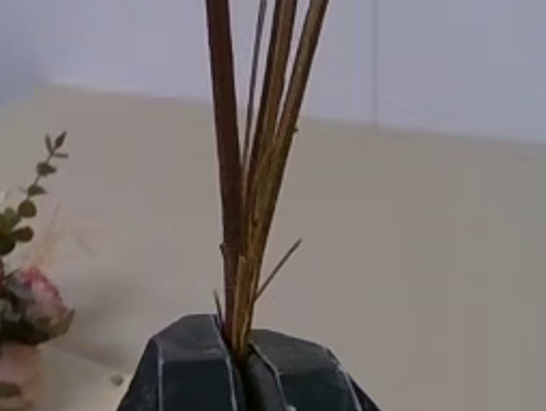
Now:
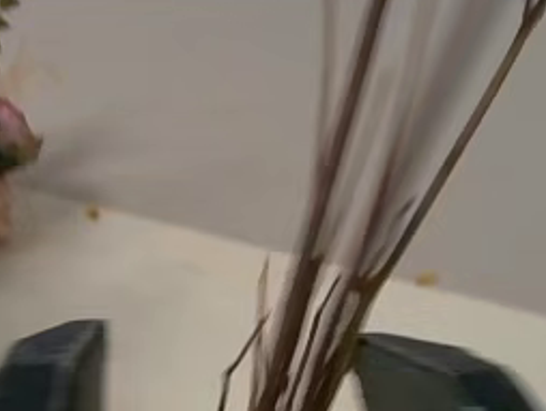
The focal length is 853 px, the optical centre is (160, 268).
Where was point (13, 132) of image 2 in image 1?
[47, 306]
